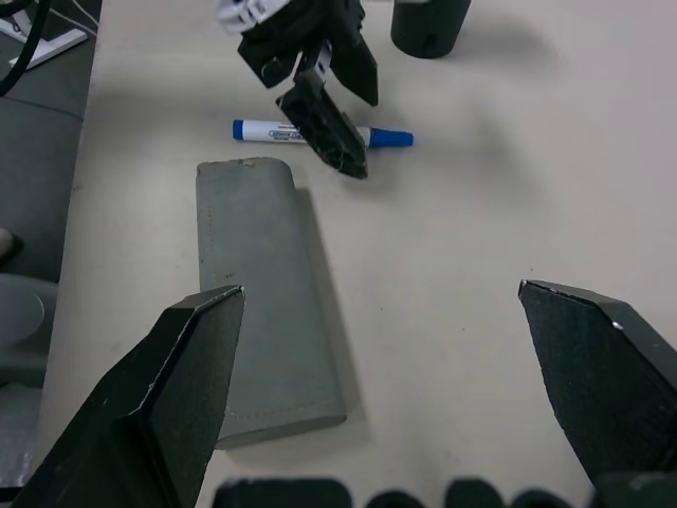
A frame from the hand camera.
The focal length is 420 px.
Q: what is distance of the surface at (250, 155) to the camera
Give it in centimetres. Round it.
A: 28 cm
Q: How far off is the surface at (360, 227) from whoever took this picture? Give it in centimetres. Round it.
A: 26 cm
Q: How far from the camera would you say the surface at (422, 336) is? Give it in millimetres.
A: 225 mm
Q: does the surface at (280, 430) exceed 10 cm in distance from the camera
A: yes
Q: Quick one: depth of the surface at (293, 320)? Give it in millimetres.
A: 208 mm
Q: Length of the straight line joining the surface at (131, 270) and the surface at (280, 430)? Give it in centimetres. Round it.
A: 12 cm
